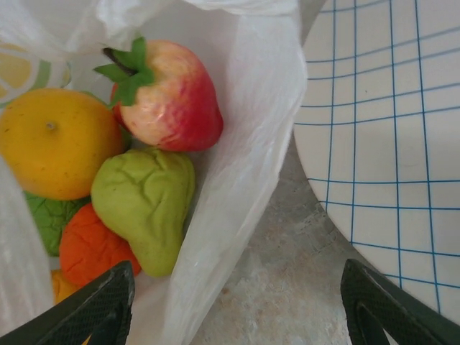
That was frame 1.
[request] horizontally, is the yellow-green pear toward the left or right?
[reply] left
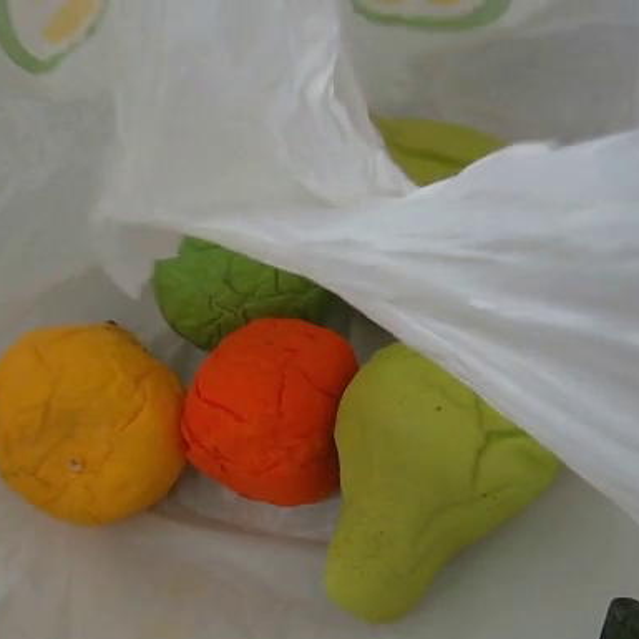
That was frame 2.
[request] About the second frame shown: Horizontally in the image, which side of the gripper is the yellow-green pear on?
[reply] right
